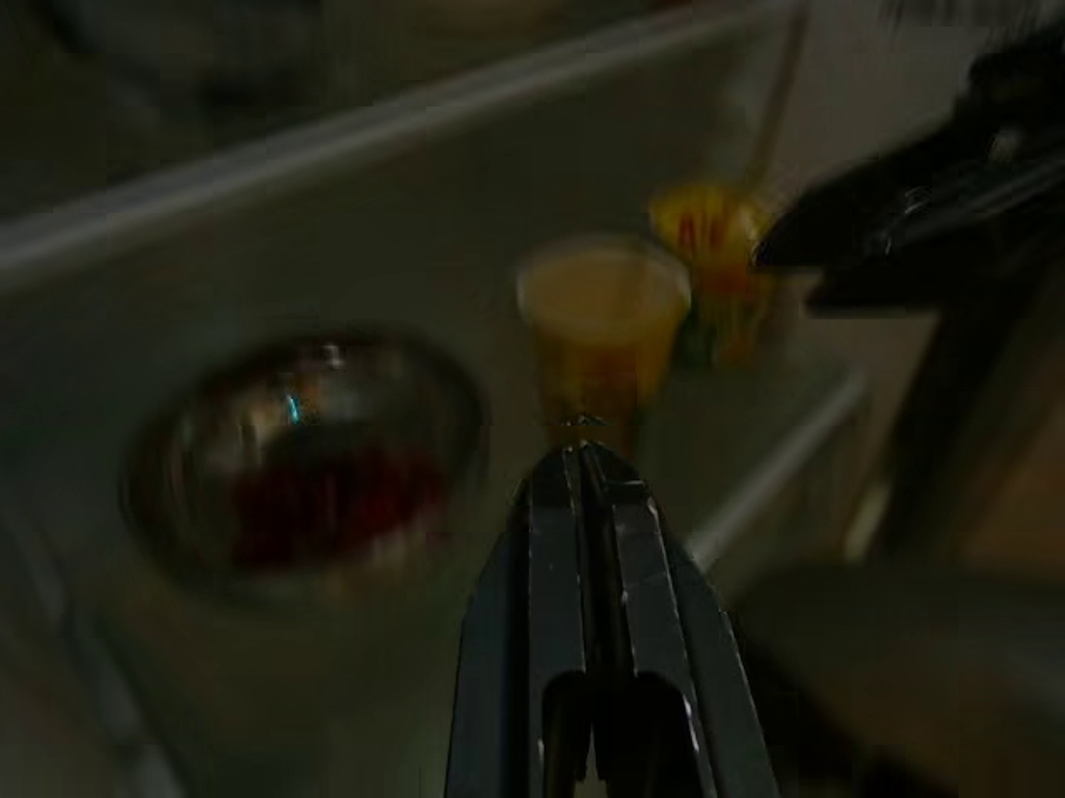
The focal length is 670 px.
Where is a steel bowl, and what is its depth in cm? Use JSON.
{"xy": [305, 399], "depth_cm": 37.2}
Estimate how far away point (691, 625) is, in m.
0.07
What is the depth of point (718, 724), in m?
0.06
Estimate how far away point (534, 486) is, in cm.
9.0
